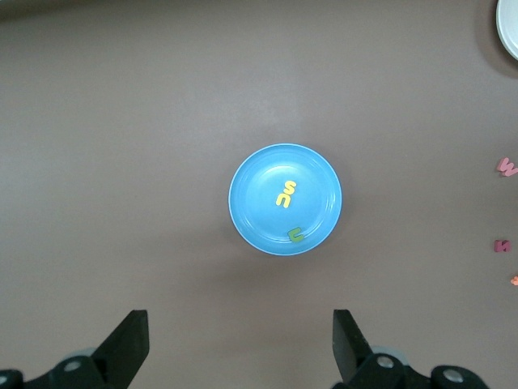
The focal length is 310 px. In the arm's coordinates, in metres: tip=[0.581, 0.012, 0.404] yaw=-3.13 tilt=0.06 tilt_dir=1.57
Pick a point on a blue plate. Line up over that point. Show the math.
Blue plate: at (256, 177)
Going straight down, the gripper lands at: (256, 199)
Offset right in the picture ≈ 0.002 m
Offset up in the picture ≈ 0.040 m
Picture right, in the arm's axes = (cos(yaw), sin(yaw)) = (cos(-3.13), sin(-3.13)) = (-1.000, -0.012)
Picture up, in the arm's axes = (-sin(yaw), cos(yaw)) = (0.012, -1.000)
Move = offset right × picture right + offset up × picture up = 0.002 × (-1.000, -0.012) + 0.040 × (0.012, -1.000) = (-0.002, -0.040) m
Target = tip + move = (0.581, 0.012) + (-0.002, -0.040) = (0.579, -0.028) m
Length of the move = √((-0.002)² + (-0.040)²) = 0.040 m
Lined up before the move (within 0.02 m)? 0.040 ≥ 0.02, so no
